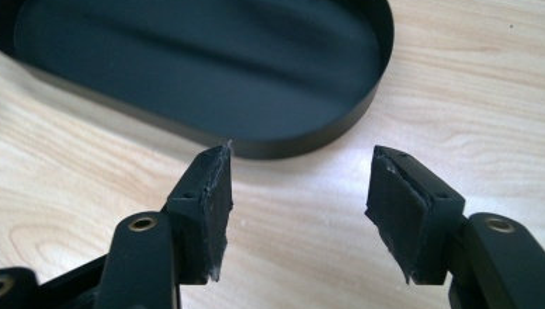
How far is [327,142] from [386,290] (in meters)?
0.09

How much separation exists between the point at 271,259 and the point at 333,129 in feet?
0.25

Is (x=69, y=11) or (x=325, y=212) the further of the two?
(x=69, y=11)

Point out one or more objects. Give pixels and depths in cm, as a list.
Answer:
- black oval tray (211, 68): 21.3 cm

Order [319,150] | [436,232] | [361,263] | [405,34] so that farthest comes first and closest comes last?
[405,34]
[319,150]
[361,263]
[436,232]

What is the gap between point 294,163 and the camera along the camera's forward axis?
18.3 centimetres

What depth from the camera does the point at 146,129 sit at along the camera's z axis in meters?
0.20

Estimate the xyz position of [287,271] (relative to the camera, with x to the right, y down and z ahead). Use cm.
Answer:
(0.8, 6.2, 16.0)

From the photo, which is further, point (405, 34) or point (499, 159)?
point (405, 34)

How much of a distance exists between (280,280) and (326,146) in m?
0.08

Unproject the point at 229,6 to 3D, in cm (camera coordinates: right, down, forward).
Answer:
(-3.2, -11.3, 23.4)

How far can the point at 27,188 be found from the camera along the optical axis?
193 millimetres

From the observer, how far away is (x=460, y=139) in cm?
17.9

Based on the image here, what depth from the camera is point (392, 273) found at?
15.5cm

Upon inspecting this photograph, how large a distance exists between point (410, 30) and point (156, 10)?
0.19m

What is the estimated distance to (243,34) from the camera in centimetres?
22.2

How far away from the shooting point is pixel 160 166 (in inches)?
7.49

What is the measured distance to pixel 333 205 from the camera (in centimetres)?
17.1
